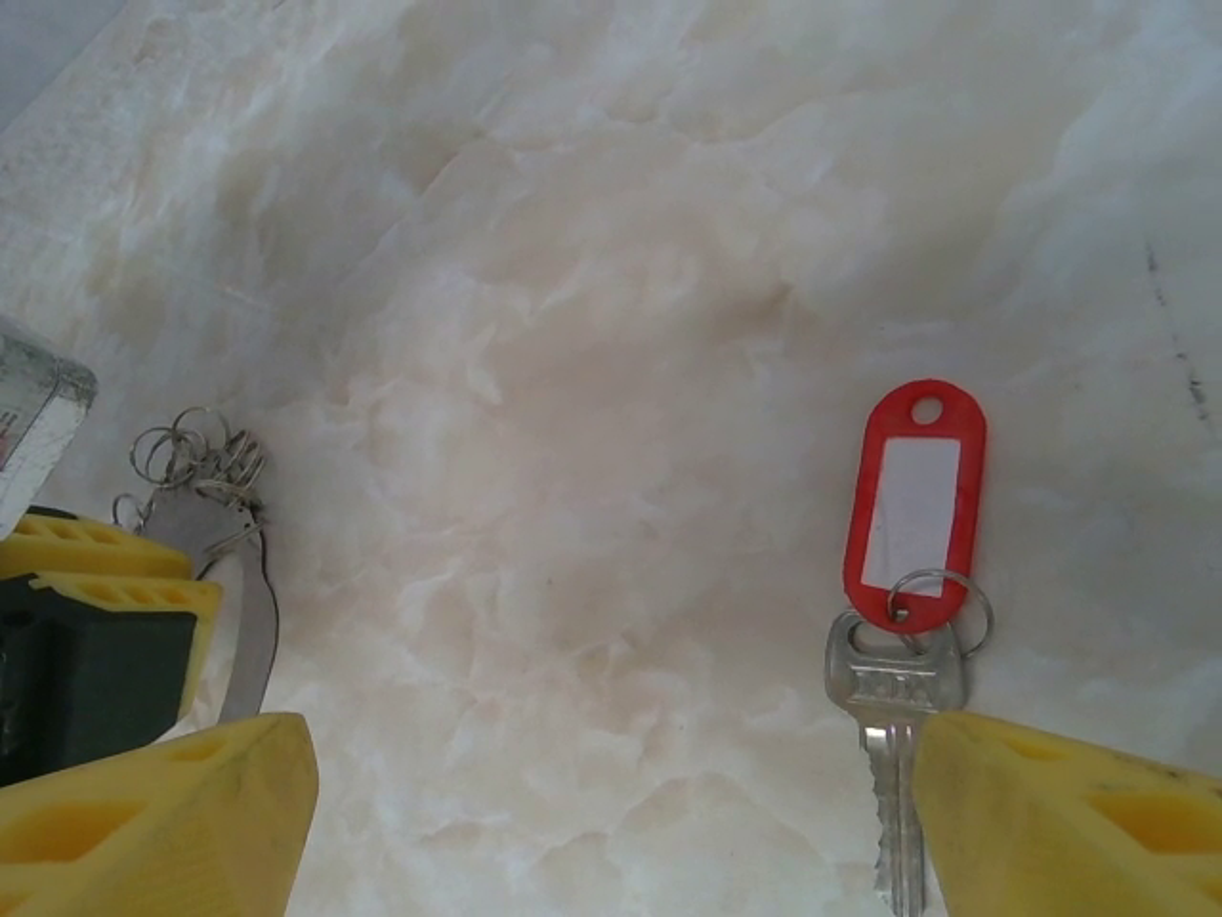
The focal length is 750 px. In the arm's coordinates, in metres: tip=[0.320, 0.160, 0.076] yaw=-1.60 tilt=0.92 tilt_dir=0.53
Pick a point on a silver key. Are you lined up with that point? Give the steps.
Silver key: at (888, 688)
Going straight down, the gripper lands at: (810, 727)
Error right in the picture ~ 0.016 m
Error up in the picture ~ 0.007 m
Picture right, in the arm's axes = (cos(yaw), sin(yaw)) = (cos(-1.60), sin(-1.60)) = (-0.029, -1.000)
Picture up, in the arm's axes = (-sin(yaw), cos(yaw)) = (1.000, -0.029)
Move = error right * picture right + error up * picture up = 0.016 * (-0.029, -1.000) + 0.007 * (1.000, -0.029) = (0.007, -0.016) m
New position = tip + move = (0.320, 0.160) + (0.007, -0.016) = (0.327, 0.144) m
Length of the move = sqrt(0.007**2 + (-0.016)**2) = 0.017 m
Lined up (within 0.02 m)? 0.017 < 0.02, so yes
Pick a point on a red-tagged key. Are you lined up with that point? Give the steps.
Red-tagged key: at (927, 430)
Going straight down, the gripper lands at: (810, 727)
Error right in the picture ~ 0.028 m
Error up in the picture ~ 0.055 m
Picture right, in the arm's axes = (cos(yaw), sin(yaw)) = (cos(-1.60), sin(-1.60)) = (-0.029, -1.000)
Picture up, in the arm's axes = (-sin(yaw), cos(yaw)) = (1.000, -0.029)
Move = error right * picture right + error up * picture up = 0.028 * (-0.029, -1.000) + 0.055 * (1.000, -0.029) = (0.054, -0.030) m
New position = tip + move = (0.320, 0.160) + (0.054, -0.030) = (0.374, 0.130) m
Length of the move = sqrt(0.054**2 + (-0.030)**2) = 0.062 m
Lined up (within 0.02 m)? 0.062 >= 0.02, so no
